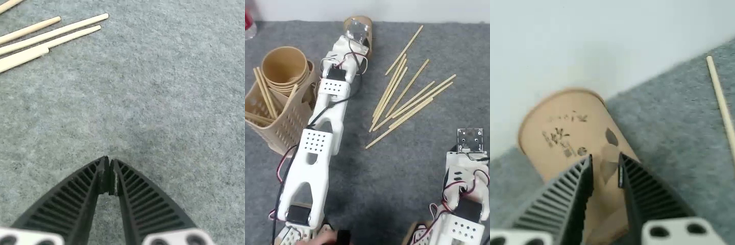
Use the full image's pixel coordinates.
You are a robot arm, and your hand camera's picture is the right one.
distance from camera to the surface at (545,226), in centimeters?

The z-distance from the camera to the surface at (545,226) is 8.0cm.

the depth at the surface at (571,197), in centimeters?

The distance from the camera to the surface at (571,197) is 9.3cm.

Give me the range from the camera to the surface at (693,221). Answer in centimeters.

The surface at (693,221) has a depth from the camera of 7.7cm.

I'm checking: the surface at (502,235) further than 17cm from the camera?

Nope

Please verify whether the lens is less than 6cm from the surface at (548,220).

Nope

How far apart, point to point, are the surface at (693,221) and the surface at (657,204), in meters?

The distance of the surface at (693,221) from the surface at (657,204) is about 0.015m.

